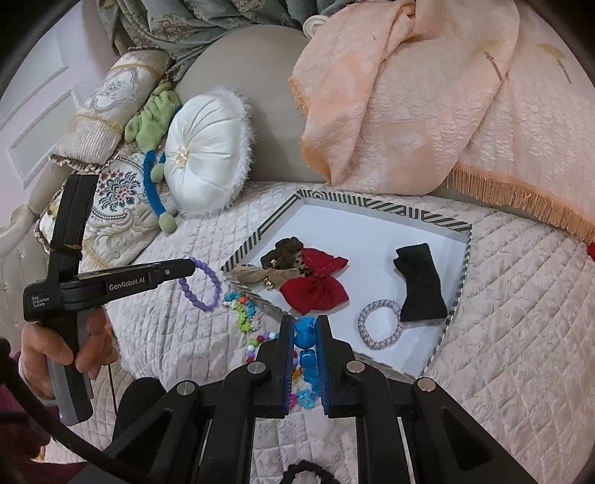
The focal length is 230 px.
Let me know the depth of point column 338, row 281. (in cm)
29.9cm
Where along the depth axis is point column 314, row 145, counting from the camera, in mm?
417mm
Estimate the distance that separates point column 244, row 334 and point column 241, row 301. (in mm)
57mm
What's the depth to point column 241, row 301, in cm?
34.4cm
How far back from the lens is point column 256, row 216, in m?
0.511m
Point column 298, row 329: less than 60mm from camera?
No
